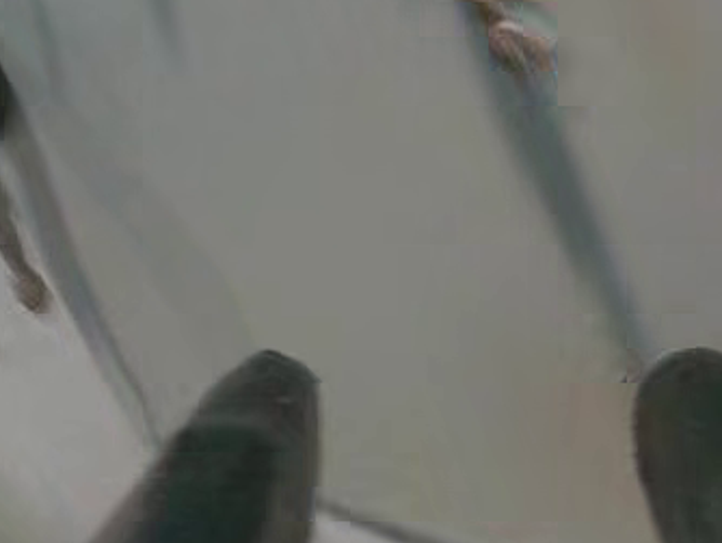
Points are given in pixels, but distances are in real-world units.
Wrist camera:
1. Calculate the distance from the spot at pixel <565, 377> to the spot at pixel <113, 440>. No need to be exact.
228 millimeters
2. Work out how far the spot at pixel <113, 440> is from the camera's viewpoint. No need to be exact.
309 millimeters
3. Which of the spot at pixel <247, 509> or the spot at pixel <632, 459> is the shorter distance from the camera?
the spot at pixel <247, 509>
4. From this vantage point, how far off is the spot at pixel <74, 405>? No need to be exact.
328 millimeters
